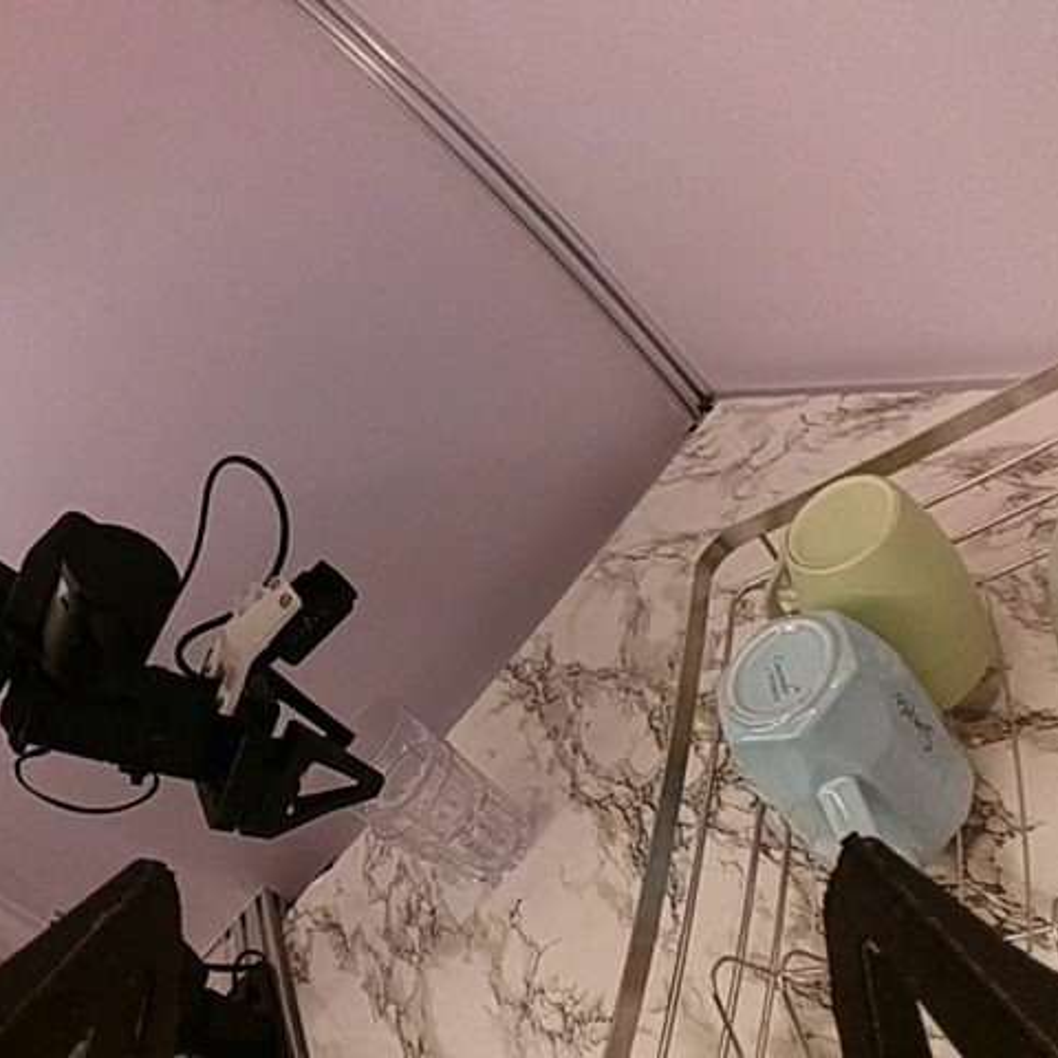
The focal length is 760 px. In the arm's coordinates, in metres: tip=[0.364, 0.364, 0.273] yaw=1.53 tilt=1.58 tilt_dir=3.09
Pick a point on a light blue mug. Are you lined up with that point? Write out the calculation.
Light blue mug: at (834, 732)
Spot straight below the gripper: below the image
Offset right in the image ≈ 0.035 m
Offset up in the image ≈ 0.119 m
Image right, in the arm's axes = (cos(yaw), sin(yaw)) = (cos(1.53), sin(1.53)) = (0.041, 0.999)
Image up, in the arm's axes = (-sin(yaw), cos(yaw)) = (-0.999, 0.041)
Move = offset right × image right + offset up × image up = 0.035 × (0.041, 0.999) + 0.119 × (-0.999, 0.041) = (-0.117, 0.040) m
Target = tip + move = (0.364, 0.364) + (-0.117, 0.040) = (0.247, 0.404) m
Distance to move = √((-0.117)² + 0.040²) = 0.124 m
Lined up (within 0.02 m)? 0.124 ≥ 0.02, so no
